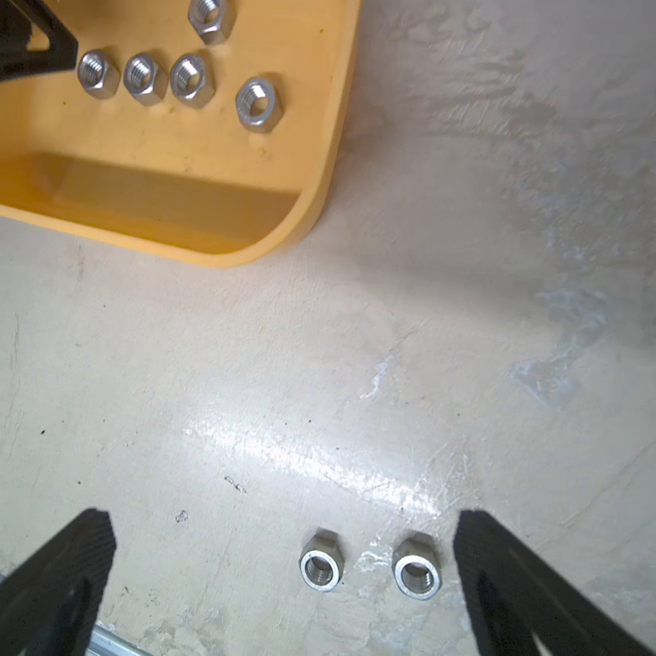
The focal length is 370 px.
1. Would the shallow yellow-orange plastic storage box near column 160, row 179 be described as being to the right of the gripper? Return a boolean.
False
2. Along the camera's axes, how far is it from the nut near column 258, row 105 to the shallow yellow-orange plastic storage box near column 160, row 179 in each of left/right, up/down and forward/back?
Left: 6.7 centimetres, down: 3.2 centimetres, forward: 2.4 centimetres
